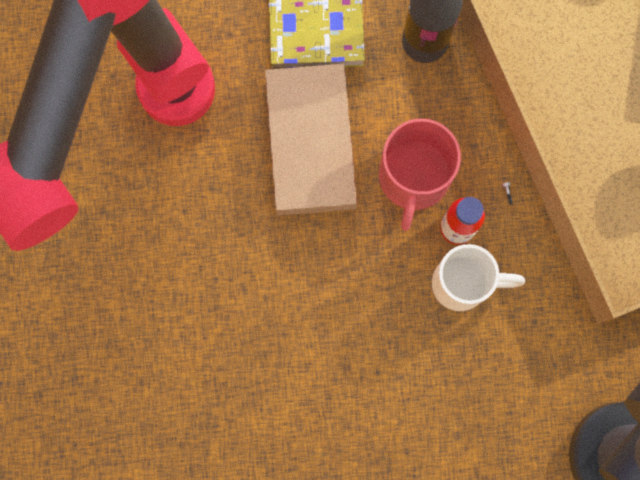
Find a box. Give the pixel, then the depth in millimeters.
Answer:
[310, 139], 1352 millimeters

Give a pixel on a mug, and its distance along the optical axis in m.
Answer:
(469, 278), 1.355 m

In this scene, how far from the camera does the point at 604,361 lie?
52.86 inches

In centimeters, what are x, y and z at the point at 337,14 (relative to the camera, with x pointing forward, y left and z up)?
(139.0, -2.2, 28.5)

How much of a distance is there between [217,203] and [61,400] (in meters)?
0.306

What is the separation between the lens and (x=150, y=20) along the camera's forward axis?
3.584 feet

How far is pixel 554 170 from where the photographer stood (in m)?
1.378

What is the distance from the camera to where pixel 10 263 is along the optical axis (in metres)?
1.362

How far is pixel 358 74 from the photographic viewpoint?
4.598 feet

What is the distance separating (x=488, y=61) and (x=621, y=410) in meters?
0.453

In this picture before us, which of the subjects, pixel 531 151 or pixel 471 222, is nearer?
pixel 471 222

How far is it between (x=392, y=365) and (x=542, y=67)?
0.424 meters

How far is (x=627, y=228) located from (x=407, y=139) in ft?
0.966

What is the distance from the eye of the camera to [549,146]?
4.538ft

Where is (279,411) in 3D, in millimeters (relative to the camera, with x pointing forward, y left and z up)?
(1332, 49, -208)

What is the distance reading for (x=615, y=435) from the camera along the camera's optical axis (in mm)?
1249

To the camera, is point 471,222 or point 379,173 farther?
point 379,173

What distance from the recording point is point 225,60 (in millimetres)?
1404
